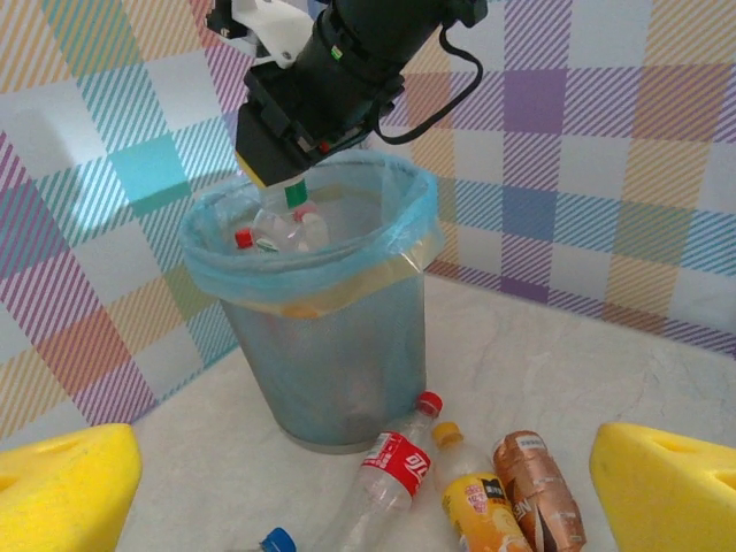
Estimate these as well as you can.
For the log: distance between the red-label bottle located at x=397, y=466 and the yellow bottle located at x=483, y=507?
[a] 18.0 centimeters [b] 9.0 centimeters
b
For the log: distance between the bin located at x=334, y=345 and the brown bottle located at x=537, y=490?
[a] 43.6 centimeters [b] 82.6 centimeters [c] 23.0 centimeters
c
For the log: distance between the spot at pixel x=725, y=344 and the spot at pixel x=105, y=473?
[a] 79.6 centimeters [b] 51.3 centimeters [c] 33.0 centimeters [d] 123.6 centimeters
a
